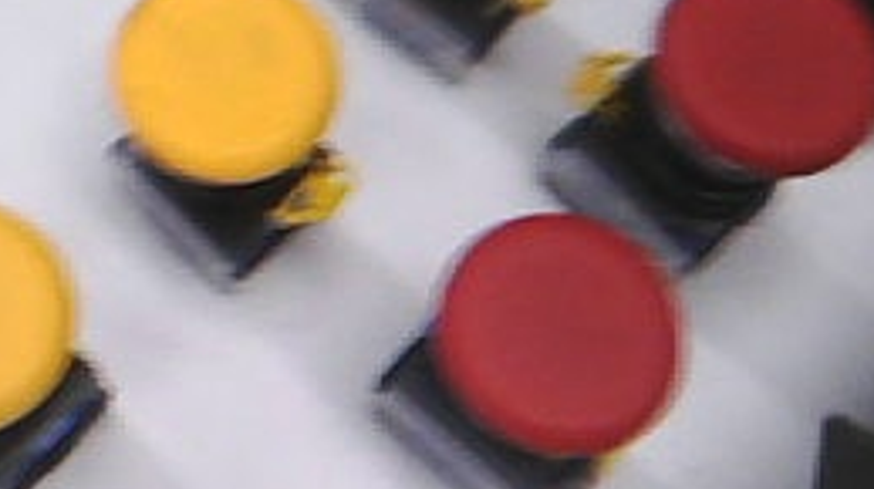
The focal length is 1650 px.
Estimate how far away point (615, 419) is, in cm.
24.9
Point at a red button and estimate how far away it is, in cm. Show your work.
Pixel: (555, 338)
Edges: (470, 247), (647, 424)
Size in pixels = √((647 - 470)² + (424 - 247)²) = 250 px
Actual size ≈ 3.7 cm
Distance from the camera = focal length · actual size / size in pixels = 1650 · 3.7 / 250 = 24.4 cm
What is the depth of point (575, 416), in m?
0.248
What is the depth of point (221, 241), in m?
0.302
